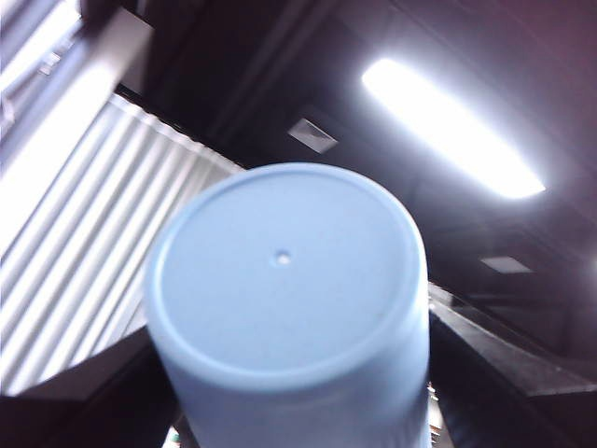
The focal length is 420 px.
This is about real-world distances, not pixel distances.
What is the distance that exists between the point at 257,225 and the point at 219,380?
0.034 metres

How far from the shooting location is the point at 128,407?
0.092m

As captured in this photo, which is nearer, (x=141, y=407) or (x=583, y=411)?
(x=583, y=411)

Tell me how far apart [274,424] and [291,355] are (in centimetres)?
1.3

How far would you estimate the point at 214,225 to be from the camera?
0.094 meters

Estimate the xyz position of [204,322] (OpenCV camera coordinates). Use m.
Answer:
(-0.019, 0.018, 0.080)

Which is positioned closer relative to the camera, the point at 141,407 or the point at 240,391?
the point at 240,391

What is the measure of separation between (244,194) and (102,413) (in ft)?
0.174

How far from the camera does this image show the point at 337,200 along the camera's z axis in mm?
96

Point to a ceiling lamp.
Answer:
[452, 126]

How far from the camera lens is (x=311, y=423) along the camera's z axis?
0.076 meters

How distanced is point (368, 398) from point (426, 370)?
0.072 ft

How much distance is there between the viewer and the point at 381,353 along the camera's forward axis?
75 mm

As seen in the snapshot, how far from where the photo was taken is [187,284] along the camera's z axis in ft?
0.279

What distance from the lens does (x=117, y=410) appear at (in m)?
0.088

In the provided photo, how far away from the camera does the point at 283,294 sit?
0.270 ft

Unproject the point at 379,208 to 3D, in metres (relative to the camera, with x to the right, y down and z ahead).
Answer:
(0.016, -0.004, 0.093)
